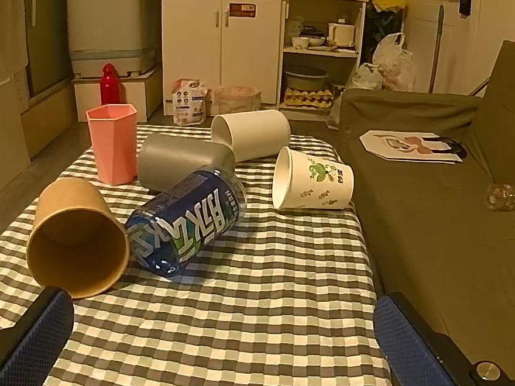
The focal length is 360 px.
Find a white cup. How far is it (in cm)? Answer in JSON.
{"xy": [305, 181], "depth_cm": 38.1}
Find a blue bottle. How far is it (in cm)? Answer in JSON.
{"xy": [178, 223], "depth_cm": 29.3}
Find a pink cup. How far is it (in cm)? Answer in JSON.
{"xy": [113, 125], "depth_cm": 41.5}
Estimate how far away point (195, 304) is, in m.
0.29
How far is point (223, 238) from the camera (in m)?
0.37
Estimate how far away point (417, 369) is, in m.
0.07
